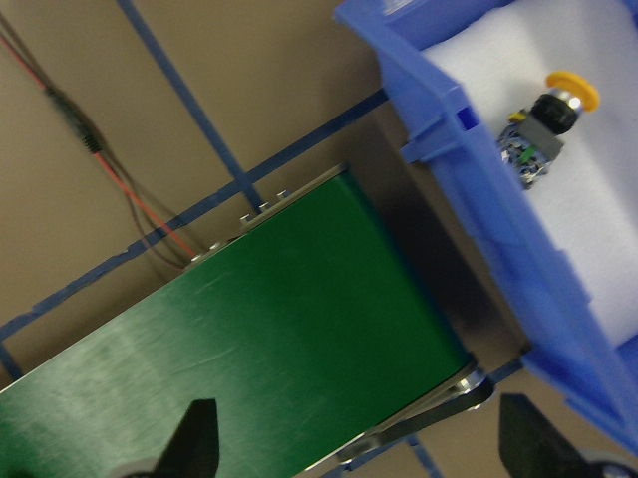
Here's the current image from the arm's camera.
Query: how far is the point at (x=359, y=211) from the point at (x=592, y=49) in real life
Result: ~21.1 centimeters
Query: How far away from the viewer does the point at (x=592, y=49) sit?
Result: ~33.0 centimeters
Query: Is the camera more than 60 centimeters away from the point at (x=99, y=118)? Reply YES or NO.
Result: NO
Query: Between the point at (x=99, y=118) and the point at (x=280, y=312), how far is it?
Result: ~20.9 centimeters
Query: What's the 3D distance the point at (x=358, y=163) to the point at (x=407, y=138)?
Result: ~4.2 centimeters
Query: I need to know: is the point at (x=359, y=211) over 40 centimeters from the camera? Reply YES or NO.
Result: NO
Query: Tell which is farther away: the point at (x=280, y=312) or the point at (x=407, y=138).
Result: the point at (x=407, y=138)
